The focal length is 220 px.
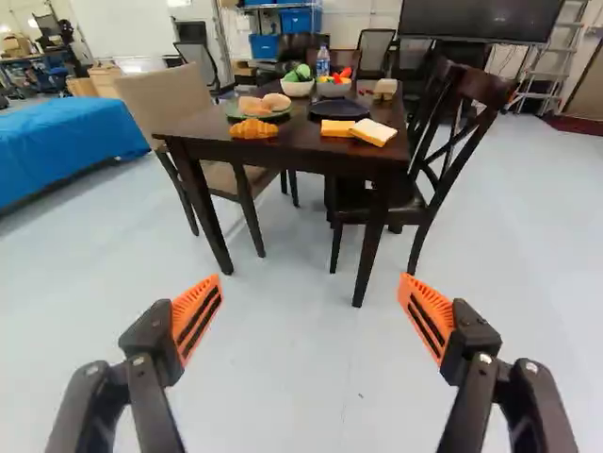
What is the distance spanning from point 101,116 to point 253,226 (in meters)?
1.806

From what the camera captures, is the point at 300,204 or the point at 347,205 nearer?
the point at 347,205

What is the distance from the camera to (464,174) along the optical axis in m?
1.953

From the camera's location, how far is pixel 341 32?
3.546m

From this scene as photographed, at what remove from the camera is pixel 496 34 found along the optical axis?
7.969 feet

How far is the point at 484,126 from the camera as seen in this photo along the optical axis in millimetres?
698

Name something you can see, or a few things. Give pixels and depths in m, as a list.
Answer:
- bottle (321, 61): 1.093 m
- dark wooden chair (479, 83): 0.721 m
- pale-topped slice (374, 132): 0.624 m
- yellow slice (337, 128): 0.677 m
- tan chair (169, 98): 1.028 m
- white bowl (296, 89): 1.036 m

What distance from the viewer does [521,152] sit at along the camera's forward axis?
7.570ft

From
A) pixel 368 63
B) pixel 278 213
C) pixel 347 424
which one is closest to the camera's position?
pixel 347 424

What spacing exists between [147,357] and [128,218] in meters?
1.868

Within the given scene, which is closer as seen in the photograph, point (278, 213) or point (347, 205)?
point (347, 205)

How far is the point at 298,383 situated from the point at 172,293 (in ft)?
2.426

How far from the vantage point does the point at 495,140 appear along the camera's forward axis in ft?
8.502

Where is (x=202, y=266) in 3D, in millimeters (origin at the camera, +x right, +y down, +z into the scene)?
(-578, 174, 1214)

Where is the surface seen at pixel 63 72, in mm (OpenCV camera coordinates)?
(-4935, -3257, 4275)

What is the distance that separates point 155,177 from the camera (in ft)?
6.468

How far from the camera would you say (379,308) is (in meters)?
1.013

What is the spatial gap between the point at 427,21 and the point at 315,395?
3925mm
